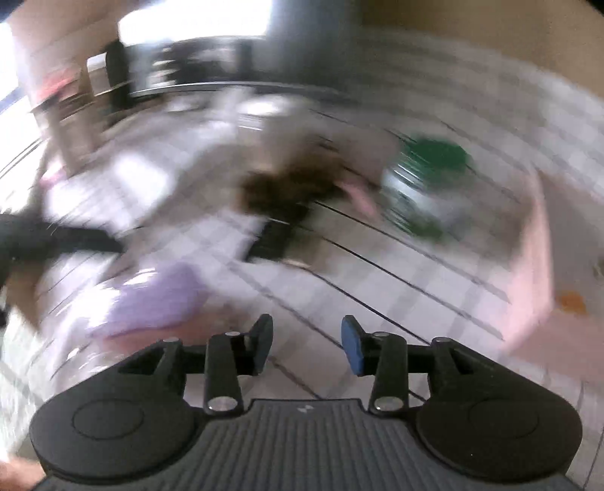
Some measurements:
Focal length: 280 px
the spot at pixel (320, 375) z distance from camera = 18.7 cm.
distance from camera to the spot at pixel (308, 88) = 30.1 cm.
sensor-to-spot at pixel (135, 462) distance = 3.3 cm.
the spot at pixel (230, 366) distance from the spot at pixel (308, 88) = 33.0 cm.
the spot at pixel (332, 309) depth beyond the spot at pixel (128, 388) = 16.9 cm.
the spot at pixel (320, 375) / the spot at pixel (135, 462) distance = 16.6 cm.
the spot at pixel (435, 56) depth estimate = 28.4 cm.
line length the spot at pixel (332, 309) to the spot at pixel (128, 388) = 18.1 cm.
